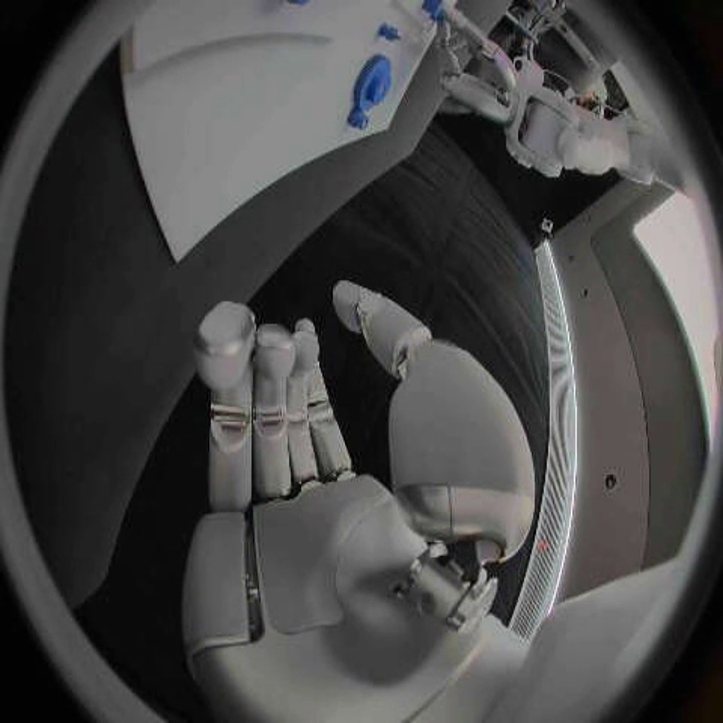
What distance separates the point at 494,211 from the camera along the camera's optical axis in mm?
1346

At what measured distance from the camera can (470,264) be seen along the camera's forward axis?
109.2 cm

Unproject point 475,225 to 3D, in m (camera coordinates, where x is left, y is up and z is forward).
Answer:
(-0.861, 0.785, 1.200)

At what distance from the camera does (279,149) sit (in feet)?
0.48

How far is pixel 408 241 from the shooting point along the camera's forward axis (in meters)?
0.96

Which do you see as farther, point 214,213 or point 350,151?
point 350,151

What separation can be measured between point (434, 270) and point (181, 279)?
3.469 feet

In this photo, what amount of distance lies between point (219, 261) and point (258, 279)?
10.4cm

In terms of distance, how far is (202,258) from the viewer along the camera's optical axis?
0.15m

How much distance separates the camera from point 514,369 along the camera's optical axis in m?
1.05

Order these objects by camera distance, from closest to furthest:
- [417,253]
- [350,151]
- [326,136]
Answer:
[326,136], [350,151], [417,253]

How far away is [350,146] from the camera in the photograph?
249 mm

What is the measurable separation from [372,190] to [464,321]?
2.453ft

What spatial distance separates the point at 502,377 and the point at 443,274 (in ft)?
1.90

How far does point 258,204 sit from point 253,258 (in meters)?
0.07

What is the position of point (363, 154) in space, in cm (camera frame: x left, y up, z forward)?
(-1.5, 30.8, 30.5)

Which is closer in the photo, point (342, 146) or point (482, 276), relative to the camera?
point (342, 146)

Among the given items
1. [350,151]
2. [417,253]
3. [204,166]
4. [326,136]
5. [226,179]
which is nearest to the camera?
[204,166]

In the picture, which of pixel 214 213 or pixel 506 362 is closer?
pixel 214 213

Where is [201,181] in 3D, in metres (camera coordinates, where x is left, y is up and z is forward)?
(0.112, 0.104, 0.099)

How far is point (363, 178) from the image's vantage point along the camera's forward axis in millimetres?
386

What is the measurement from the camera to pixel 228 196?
0.14 m

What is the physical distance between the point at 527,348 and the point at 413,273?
101.9cm
